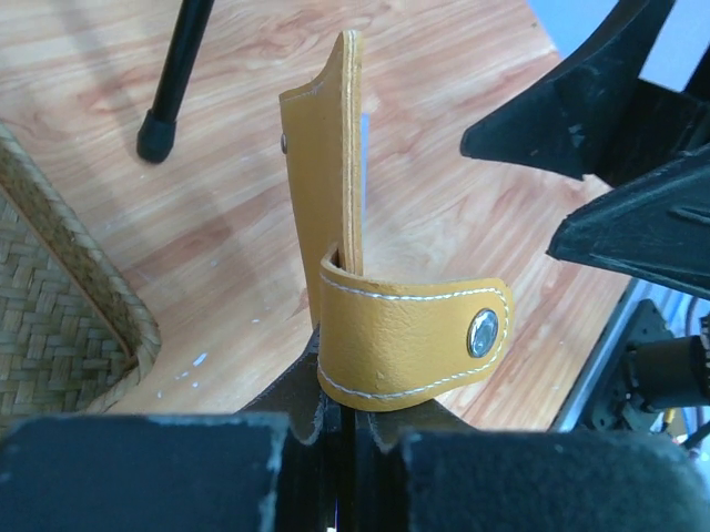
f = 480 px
Q: Depth of the point at <691, 216> from the viewer?
A: Around 5.7 inches.
Q: Okay, the point at <681, 276> versus the point at <77, 115>: which one's closer to the camera?
A: the point at <681, 276>
Q: Determine the distance from the point at <337, 139> to the point at <681, 276>.
A: I get 5.1 inches.
Q: Could you work out the distance between the point at <575, 159> and the point at <51, 350>?
A: Around 10.5 inches, point to point.
Q: What is the distance between the camera and the point at <337, 139>?
A: 3.9 inches, roughly.
